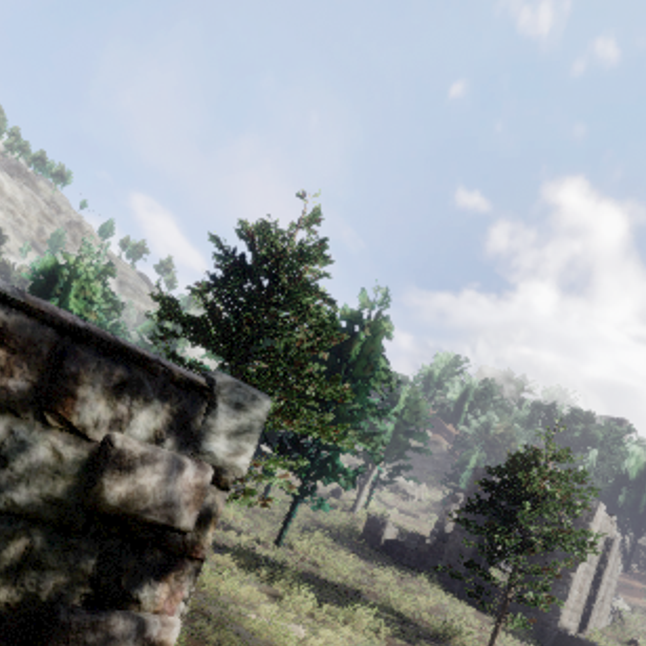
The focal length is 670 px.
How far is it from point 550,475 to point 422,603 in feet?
25.9

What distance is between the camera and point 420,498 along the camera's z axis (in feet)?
227

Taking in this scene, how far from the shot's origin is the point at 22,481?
2818mm

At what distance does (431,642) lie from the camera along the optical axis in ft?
66.4

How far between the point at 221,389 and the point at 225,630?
451 inches

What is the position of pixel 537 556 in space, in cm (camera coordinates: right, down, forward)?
(982, 1077, 2959)

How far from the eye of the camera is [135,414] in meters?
3.22

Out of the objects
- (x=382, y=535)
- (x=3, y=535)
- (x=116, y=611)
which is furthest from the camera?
(x=382, y=535)

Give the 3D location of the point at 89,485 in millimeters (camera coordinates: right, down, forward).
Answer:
(-1099, 768, 3015)

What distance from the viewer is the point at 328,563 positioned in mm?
25608

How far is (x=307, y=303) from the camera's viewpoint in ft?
64.2

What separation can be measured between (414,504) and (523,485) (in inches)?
1792

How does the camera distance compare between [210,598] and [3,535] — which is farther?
[210,598]

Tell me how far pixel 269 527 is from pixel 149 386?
2830 centimetres

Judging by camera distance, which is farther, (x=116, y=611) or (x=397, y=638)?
(x=397, y=638)

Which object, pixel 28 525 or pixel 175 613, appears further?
pixel 175 613

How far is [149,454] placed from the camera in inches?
126

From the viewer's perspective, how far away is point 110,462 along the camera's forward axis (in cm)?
304

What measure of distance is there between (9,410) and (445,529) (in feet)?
131

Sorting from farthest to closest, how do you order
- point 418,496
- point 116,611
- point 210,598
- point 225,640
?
point 418,496 > point 210,598 > point 225,640 > point 116,611

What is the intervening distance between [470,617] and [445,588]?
385 cm

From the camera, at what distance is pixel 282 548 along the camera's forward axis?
26733 mm

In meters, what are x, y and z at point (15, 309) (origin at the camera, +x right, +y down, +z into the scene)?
(-1.28, -0.04, 2.81)
